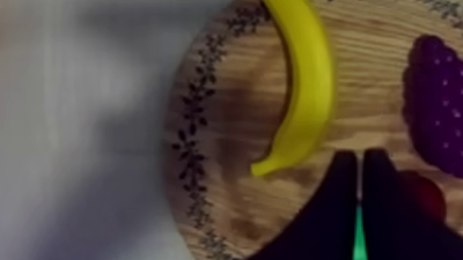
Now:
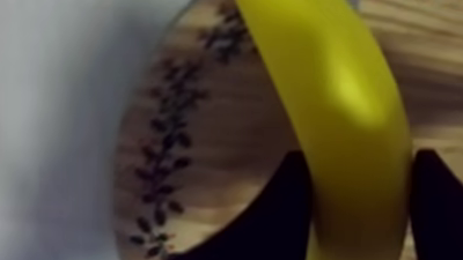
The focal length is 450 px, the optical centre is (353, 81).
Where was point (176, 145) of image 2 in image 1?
[208, 81]
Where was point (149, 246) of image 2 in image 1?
[183, 151]
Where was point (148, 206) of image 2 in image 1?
[187, 121]
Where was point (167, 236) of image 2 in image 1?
[194, 142]
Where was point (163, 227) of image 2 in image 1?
[193, 135]
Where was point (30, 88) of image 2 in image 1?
[118, 59]
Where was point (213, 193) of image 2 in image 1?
[224, 112]
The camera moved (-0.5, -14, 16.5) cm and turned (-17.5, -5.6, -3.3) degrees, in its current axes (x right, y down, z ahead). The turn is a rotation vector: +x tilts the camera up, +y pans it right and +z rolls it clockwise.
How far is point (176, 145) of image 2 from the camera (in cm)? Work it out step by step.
Same point in image 1: (208, 81)
Lens distortion: too large to triangulate
Depth by eye ~ 17.9 cm
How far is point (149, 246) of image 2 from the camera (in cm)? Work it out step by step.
Same point in image 1: (183, 151)
Lens distortion: too large to triangulate
Depth by eye ~ 19.2 cm
